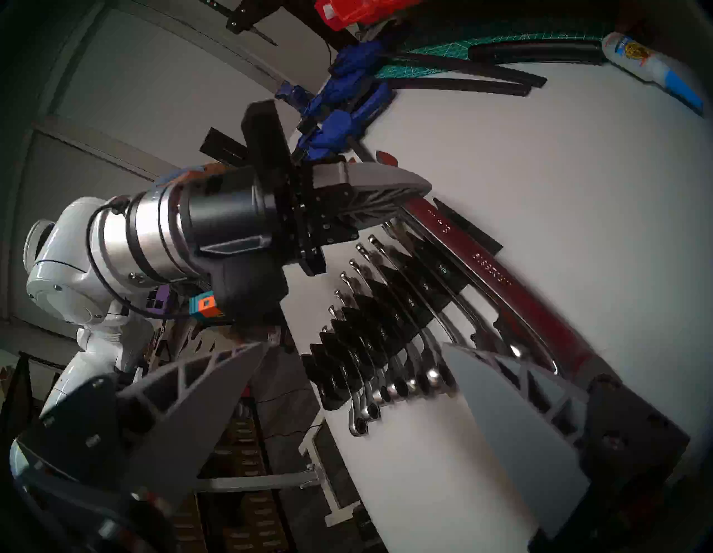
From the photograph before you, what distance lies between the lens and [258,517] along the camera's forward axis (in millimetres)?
1406

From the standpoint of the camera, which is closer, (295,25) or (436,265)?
(436,265)

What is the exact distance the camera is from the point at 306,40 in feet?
5.50

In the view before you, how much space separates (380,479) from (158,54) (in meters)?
2.50

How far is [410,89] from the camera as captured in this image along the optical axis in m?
0.38

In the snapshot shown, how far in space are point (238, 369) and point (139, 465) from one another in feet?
0.14

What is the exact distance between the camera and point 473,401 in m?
0.09

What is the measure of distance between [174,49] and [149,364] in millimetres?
2356

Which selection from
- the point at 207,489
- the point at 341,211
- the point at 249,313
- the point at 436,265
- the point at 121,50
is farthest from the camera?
the point at 121,50

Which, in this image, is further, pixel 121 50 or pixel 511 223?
pixel 121 50

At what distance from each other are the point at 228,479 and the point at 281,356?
106.3 cm

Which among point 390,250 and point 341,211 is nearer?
point 341,211

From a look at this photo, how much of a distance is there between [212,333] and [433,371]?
2.26 meters

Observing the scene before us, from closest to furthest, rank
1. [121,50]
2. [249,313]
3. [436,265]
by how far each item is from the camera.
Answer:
[249,313], [436,265], [121,50]

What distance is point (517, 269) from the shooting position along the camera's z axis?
0.19 m

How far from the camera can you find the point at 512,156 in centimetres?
21.9

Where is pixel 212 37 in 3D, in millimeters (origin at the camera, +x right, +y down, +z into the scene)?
(-973, -1654, 1560)

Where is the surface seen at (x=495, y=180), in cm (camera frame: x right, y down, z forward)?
(12.5, -8.2, 22.5)

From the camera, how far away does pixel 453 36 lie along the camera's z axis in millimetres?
336

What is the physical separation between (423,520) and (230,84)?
95.42 inches

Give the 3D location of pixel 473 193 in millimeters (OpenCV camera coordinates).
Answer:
(110, -73, 237)

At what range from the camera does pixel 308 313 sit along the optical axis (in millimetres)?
376

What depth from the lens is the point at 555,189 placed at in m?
0.18
